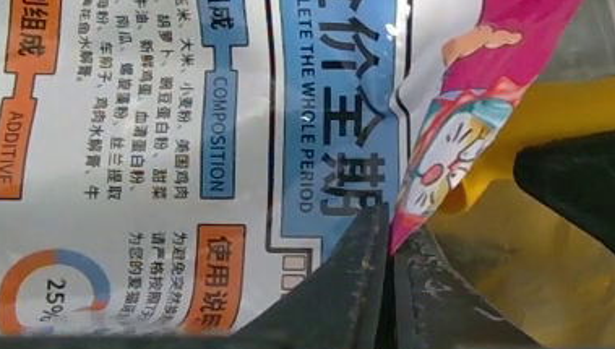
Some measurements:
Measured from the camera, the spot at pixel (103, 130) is 16.7 cm away.
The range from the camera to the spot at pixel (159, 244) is 16.8 cm.
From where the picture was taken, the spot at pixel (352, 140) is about 16.0 cm away.
